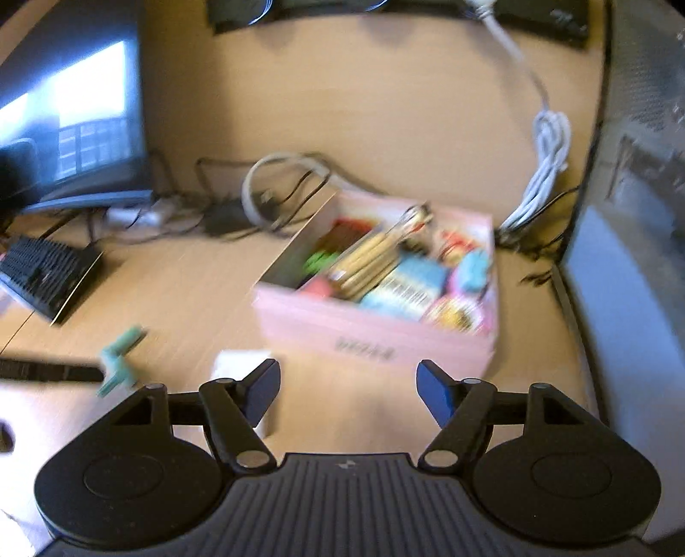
The z-distance from the camera to the pink box at pixel (377, 339) is 0.248 metres.
Seen from the camera, point (131, 287) lies at a depth of 0.361 metres.
The estimated distance from the teal crank handle at pixel (122, 347) to the pink box at pixel (377, 339) is 0.263 metres.
Between the teal crank handle at pixel (122, 347) and point (427, 186), the one closer to the camera is the teal crank handle at pixel (122, 347).
Seen from the camera, the white adapter at pixel (240, 360) lies at a depth of 0.261 metres.
The Euclidean distance from the white adapter at pixel (240, 360) to point (201, 322) measures 0.082 metres.
The camera's distance to point (188, 231) comes out to 0.455 metres.
Along the camera's viewing axis, point (148, 105) is 0.407 metres out.
